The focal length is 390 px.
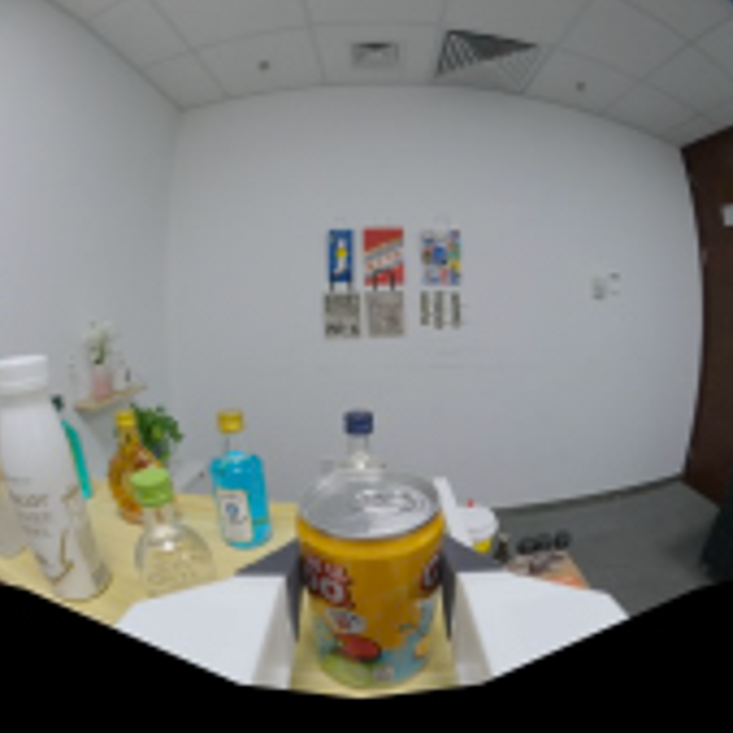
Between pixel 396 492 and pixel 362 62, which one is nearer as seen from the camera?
pixel 396 492

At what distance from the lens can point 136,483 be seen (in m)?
0.132

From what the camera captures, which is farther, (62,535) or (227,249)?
(227,249)

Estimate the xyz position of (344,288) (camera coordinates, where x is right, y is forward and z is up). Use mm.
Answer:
(-110, 1910, 399)

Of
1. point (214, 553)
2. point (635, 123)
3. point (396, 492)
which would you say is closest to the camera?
point (396, 492)

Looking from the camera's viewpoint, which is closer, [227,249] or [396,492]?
[396,492]

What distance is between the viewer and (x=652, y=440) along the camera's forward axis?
2.004m

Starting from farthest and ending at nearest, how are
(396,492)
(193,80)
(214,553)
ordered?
1. (193,80)
2. (214,553)
3. (396,492)

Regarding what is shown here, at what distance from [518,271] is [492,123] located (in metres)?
0.892

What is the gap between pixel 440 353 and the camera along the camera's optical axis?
1946mm

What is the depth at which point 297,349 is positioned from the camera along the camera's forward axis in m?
1.962

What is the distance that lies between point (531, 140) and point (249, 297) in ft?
6.076

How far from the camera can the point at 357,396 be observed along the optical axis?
1.990 meters

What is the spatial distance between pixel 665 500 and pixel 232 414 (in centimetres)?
286.1

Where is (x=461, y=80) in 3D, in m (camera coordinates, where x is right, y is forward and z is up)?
(0.553, 1.644, 1.627)

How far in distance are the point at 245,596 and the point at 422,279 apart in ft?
6.266

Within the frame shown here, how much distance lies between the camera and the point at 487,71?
151.6cm

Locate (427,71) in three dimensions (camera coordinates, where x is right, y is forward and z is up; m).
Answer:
(0.342, 1.587, 1.616)

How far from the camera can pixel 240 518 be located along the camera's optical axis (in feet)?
0.761

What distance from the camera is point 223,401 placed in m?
2.012

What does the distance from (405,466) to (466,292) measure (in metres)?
0.995

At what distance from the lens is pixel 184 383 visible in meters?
2.004

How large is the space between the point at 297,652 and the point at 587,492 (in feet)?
8.218
